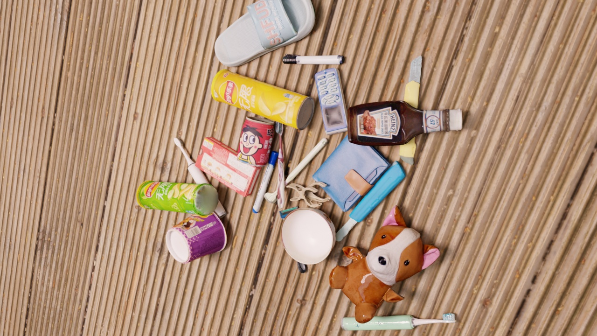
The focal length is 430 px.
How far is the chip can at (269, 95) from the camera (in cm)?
88.0
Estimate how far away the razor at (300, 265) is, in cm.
90.8
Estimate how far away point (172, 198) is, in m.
0.948
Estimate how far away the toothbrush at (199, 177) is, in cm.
100.1
